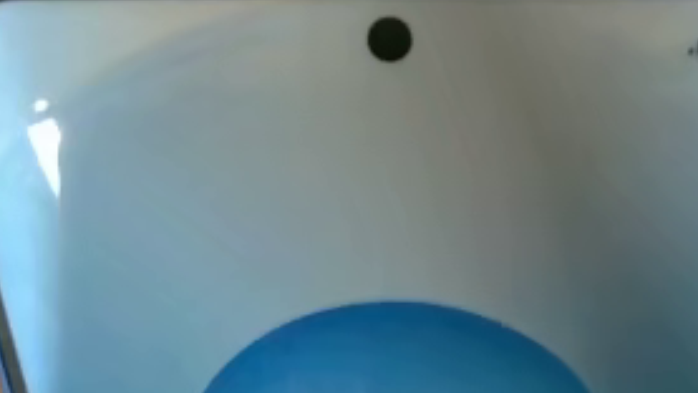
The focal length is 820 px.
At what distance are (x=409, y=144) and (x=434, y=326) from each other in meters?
0.02

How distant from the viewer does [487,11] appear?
0.212ft

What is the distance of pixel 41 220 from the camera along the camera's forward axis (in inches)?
2.89

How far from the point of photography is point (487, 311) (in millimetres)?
73

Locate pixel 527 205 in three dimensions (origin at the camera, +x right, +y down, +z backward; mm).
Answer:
(15, 1, -69)

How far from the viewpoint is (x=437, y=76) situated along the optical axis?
2.62 inches

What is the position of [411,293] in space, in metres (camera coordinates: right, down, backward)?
(0.006, 0.009, -0.073)

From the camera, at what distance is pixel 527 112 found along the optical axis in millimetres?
67

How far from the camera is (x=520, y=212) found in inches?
2.73

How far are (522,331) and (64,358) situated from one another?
0.141 ft

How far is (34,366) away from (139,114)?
2.7 centimetres

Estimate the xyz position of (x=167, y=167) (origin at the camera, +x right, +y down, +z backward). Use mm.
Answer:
(-15, -2, -71)

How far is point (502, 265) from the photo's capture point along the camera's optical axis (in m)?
0.07

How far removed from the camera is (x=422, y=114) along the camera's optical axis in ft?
0.22

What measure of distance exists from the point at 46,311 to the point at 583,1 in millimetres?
54

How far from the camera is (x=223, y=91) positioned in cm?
6.8
